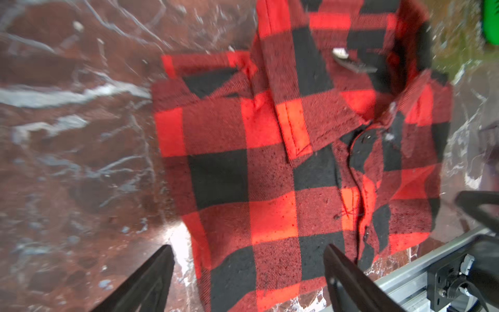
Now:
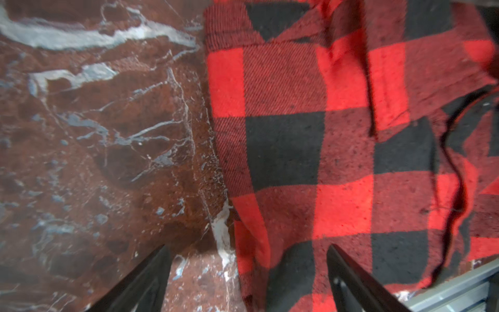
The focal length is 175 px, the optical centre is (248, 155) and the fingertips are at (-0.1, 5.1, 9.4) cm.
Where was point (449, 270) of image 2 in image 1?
[362, 262]
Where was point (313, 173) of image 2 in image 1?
[244, 193]
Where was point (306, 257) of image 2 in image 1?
[247, 259]
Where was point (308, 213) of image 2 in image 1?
[245, 224]
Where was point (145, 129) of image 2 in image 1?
[111, 164]
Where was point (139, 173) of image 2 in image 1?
[106, 199]
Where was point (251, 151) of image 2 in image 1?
[194, 179]
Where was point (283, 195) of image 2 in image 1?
[224, 211]
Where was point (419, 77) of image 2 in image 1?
[315, 121]
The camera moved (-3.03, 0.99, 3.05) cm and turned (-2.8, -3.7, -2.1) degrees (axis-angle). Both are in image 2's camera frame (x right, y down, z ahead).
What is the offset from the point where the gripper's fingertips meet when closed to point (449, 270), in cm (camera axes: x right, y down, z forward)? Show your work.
Same point in image 1: (362, 262)
Lens distortion: small
Without the rotation = (362, 262) rotated by (2.8, 3.7, 2.1) degrees = (371, 259)
Parallax in x = 371 - 449 = -78 px
Pixels from centre = 371 - 248 = 123 px
Depth = (focal length * move right - pixels from centre * move ahead) / parallax = (175 * (-3.03) - 123 * 3.05) / (-78) = (-530.25 - 375.15) / (-78) = -905.4 / (-78) = 11.6 cm
Right of the camera ~ 13.3 cm
Down from the camera ~ 7.2 cm
Offset = (right, down, depth) - fingertips = (13.3, 7.2, 11.6) - (-0.1, 5.1, 9.4) = (13.4, 2.1, 2.2) cm
Would the fingertips close on that exact spot? no
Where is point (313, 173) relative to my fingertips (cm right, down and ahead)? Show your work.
Same point in image 1: (244, 193)
Lens distortion: small
Without the rotation = (244, 193) rotated by (2.8, 3.7, 2.1) degrees = (254, 184)
Parallax in x = 254 - 313 = -59 px
Pixels from centre = 254 - 248 = 6 px
Depth = (focal length * move right - pixels from centre * move ahead) / parallax = (175 * (-3.03) - 6 * 3.05) / (-59) = (-530.25 - 18.3) / (-59) = -548.55 / (-59) = 9.3 cm
Right of the camera = (x - centre x) * depth / focal length = (313 - 248) * 9.3 / 175 = 3.5 cm
Down from the camera = (y - centre y) * depth / focal length = (173 - 155) * 9.3 / 175 = 1.0 cm
Offset = (right, down, depth) - fingertips = (3.5, 1.0, 9.3) - (-0.1, 5.1, 9.4) = (3.6, -4.1, -0.1) cm
Would the fingertips close on that exact spot? no
